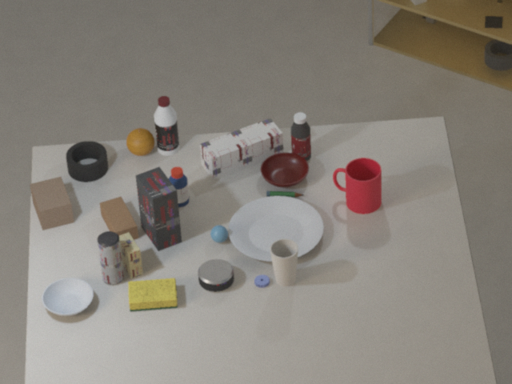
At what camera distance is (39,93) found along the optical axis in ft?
22.326

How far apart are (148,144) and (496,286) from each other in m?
1.349

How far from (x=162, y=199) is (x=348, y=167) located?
1.574 feet

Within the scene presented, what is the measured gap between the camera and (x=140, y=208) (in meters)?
4.993

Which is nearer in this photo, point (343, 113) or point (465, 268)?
point (465, 268)

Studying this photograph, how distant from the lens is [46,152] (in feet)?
17.295

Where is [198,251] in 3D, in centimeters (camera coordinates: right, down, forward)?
(-13.9, 14.4, 497.3)

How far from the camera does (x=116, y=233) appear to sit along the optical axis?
4843mm

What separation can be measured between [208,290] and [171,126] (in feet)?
1.703

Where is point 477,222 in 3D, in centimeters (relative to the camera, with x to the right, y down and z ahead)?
(67.3, 9.1, 624.8)

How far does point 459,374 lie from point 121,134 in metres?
2.264

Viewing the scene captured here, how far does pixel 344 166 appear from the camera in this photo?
517.7 cm

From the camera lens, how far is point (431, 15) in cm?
668.6

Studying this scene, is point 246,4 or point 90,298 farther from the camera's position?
point 246,4

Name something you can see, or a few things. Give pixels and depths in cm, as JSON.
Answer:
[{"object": "gear", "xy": [262, 281], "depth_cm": 487.4}, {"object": "mug", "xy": [362, 185], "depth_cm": 498.0}]

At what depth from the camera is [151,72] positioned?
6859 mm

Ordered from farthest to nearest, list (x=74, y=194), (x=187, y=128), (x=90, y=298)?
(x=187, y=128) > (x=74, y=194) > (x=90, y=298)

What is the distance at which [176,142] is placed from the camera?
5.226 metres
